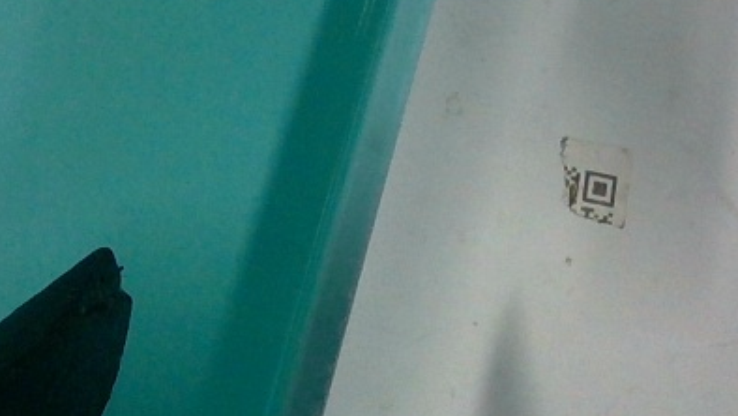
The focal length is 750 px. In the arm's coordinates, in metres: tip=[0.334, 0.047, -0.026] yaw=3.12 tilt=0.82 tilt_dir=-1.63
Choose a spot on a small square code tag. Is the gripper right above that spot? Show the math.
Small square code tag: pixel (594, 184)
Where the gripper would land: (395, 297)
Error right in the picture ~ 0.048 m
Error up in the picture ~ 0.027 m
Picture right, in the arm's axes = (cos(yaw), sin(yaw)) = (cos(3.12), sin(3.12)) = (-1.000, 0.022)
Picture up, in the arm's axes = (-sin(yaw), cos(yaw)) = (-0.022, -1.000)
Move = error right * picture right + error up * picture up = 0.048 * (-1.000, 0.022) + 0.027 * (-0.022, -1.000) = (-0.049, -0.026) m
Target = tip + move = (0.334, 0.047) + (-0.049, -0.026) = (0.285, 0.021) m
Distance to move = sqrt((-0.049)**2 + (-0.026)**2) = 0.055 m
Lined up (within 0.02 m)? 0.055 >= 0.02, so no
